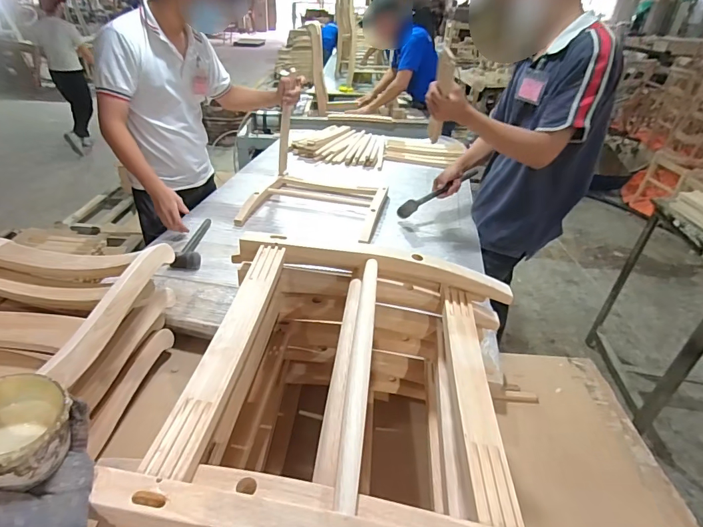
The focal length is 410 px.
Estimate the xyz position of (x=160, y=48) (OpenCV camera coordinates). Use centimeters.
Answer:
(-63.3, -71.0, 130.5)

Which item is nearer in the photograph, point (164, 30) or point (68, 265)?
point (68, 265)

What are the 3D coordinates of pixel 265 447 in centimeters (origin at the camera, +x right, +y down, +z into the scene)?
(-14.6, 31.1, 68.0)

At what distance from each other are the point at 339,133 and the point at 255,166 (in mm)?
639

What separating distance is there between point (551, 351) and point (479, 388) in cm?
190.8

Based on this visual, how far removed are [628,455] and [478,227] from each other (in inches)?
33.01

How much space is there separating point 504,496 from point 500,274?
1.17 metres

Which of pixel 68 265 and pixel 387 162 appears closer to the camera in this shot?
pixel 68 265

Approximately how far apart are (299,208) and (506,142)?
0.75 meters

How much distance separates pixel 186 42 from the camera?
4.556 feet

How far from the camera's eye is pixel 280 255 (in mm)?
664

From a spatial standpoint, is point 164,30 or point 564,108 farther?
point 164,30

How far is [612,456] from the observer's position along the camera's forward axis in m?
0.82

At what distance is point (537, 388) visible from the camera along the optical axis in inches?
37.91

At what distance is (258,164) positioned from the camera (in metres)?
2.02

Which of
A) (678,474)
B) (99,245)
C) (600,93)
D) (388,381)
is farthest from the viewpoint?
(99,245)

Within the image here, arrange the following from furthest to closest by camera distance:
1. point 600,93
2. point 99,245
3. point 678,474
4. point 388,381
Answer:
1. point 99,245
2. point 678,474
3. point 600,93
4. point 388,381

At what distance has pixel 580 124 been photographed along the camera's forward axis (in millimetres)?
1159

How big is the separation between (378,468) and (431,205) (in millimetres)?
1103

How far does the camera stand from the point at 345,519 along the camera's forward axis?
0.33 metres

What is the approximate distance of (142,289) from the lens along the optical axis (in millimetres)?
800

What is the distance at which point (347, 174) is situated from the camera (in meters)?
1.91

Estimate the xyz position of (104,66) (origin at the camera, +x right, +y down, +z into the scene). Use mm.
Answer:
(-775, -617, 1223)
